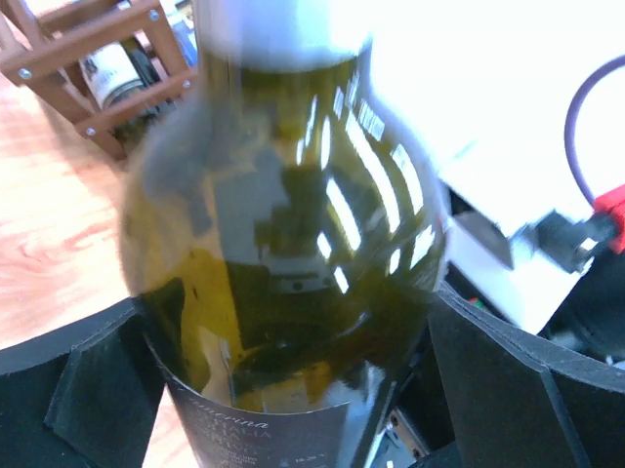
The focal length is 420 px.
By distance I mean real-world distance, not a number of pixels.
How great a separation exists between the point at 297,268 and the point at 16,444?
53 mm

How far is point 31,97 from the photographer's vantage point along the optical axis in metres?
0.48

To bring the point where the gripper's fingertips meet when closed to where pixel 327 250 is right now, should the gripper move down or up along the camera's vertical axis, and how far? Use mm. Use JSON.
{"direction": "up", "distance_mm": 17}

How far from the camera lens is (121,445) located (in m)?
0.10

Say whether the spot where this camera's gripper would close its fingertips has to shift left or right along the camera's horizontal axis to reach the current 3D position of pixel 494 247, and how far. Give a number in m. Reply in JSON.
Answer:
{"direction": "right", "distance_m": 0.074}

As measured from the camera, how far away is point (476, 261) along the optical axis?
0.587 feet

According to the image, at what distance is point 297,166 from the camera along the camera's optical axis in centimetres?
7.3

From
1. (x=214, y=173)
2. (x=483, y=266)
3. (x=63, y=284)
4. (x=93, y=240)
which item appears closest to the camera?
(x=214, y=173)

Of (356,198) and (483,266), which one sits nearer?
(356,198)

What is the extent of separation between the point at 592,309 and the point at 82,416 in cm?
21.8

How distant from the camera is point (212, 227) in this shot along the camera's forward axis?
3.00 inches

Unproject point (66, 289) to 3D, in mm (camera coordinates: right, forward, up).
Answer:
(-240, 405, -54)

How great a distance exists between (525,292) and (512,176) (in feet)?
0.16

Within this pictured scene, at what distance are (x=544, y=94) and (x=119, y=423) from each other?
0.79m

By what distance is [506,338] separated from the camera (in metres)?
0.10

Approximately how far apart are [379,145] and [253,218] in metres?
0.03

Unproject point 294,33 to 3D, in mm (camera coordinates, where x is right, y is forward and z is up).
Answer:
(-3, 61, 29)

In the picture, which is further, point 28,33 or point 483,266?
point 28,33

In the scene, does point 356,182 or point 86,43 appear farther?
point 86,43

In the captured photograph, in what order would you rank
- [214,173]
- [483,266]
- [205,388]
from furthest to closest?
1. [483,266]
2. [205,388]
3. [214,173]

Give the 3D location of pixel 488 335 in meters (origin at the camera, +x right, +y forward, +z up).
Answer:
(0.041, 0.098, -0.024)

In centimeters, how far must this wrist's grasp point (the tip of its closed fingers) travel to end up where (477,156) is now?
8.3

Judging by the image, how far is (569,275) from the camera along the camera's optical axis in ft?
0.52

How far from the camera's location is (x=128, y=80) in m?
0.44

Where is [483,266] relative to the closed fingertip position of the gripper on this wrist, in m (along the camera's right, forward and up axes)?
(0.074, 0.027, 0.006)

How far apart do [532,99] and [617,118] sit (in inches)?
4.96

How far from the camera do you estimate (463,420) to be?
0.11m
